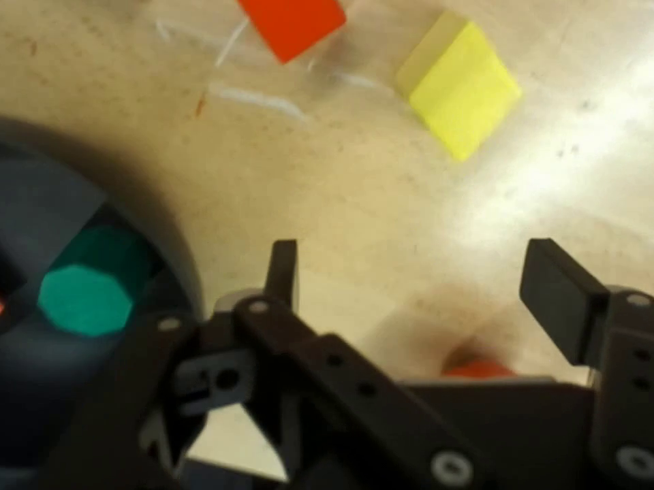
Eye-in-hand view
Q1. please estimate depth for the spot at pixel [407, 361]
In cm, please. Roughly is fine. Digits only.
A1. 29

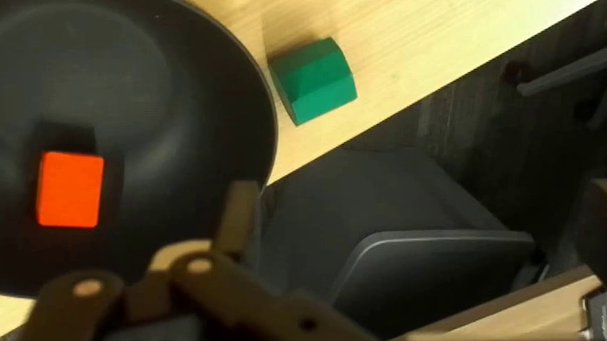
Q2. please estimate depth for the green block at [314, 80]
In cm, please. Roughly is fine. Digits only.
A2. 31

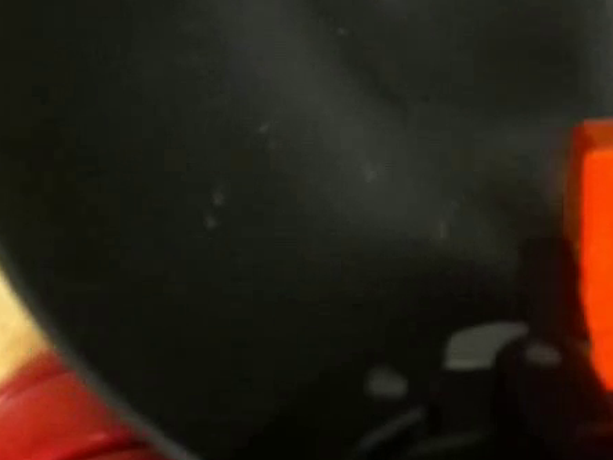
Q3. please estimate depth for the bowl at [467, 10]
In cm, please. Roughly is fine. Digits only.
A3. 17

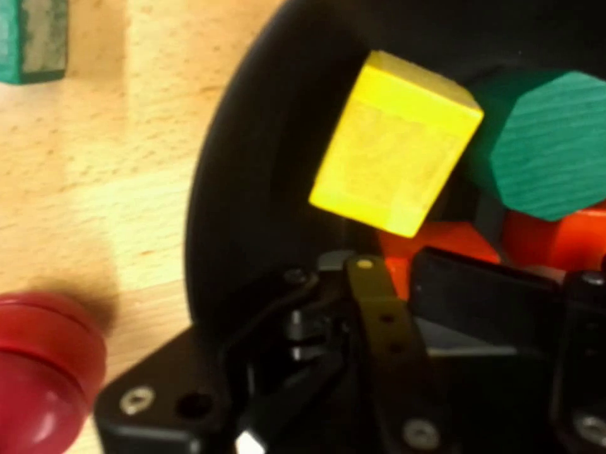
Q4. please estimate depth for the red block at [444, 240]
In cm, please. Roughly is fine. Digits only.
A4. 15

